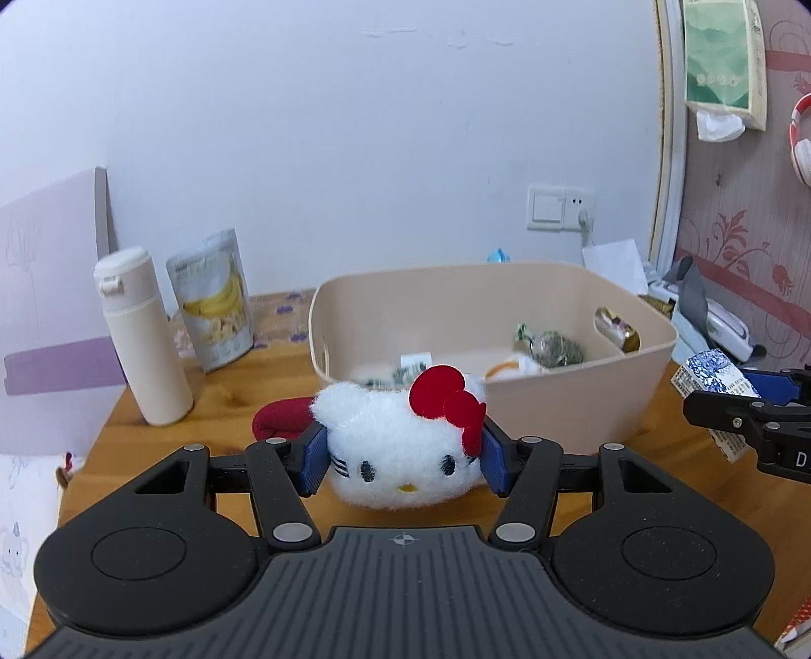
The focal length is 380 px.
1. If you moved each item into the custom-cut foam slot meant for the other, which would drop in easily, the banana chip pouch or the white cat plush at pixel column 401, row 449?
the white cat plush
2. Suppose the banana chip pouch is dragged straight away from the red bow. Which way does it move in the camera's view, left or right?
left
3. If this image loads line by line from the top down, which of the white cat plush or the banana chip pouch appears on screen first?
the banana chip pouch
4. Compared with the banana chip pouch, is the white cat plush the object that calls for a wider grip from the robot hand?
no
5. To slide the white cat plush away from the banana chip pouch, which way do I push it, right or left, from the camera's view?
right
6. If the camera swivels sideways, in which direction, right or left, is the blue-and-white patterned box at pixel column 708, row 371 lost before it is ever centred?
left
